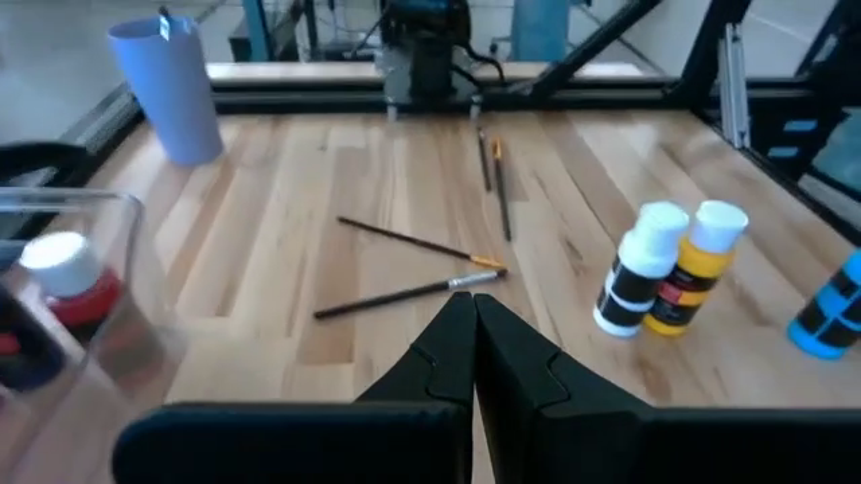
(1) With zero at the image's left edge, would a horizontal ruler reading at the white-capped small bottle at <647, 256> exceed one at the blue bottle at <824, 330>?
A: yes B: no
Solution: B
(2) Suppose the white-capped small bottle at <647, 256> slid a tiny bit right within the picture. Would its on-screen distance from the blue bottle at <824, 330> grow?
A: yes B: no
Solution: B
